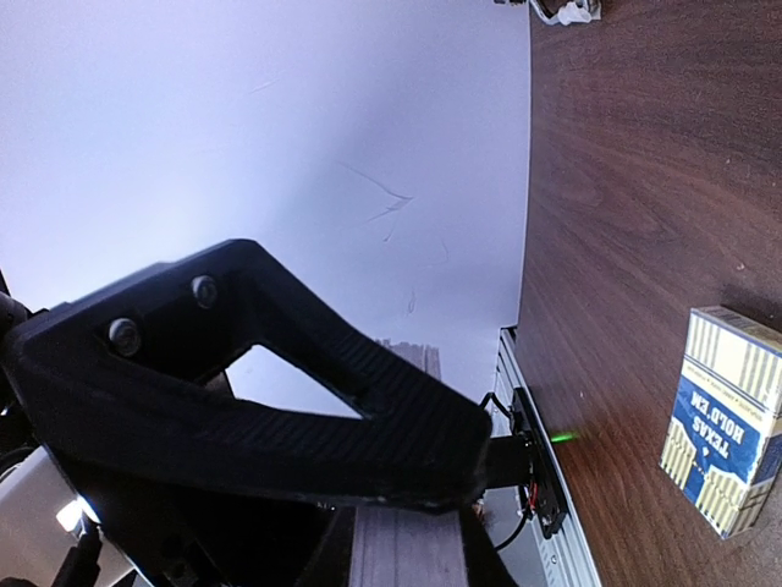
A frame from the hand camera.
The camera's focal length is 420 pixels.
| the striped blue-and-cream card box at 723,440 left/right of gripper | right |
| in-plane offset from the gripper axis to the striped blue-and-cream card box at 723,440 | 14 centimetres right, 3 centimetres down |
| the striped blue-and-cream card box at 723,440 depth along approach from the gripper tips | 3 centimetres |
